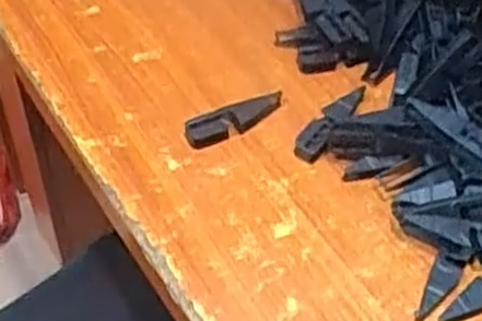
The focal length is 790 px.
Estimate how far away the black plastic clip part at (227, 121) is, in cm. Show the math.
Edges: (185, 137), (281, 103)
Real size ≈ 6.3 cm
Apparent size = √((281 − 185)² + (137 − 103)²) = 102 px
Depth = focal length × real size ÷ apparent size = 790 × 6.3 ÷ 102 = 48.8 cm
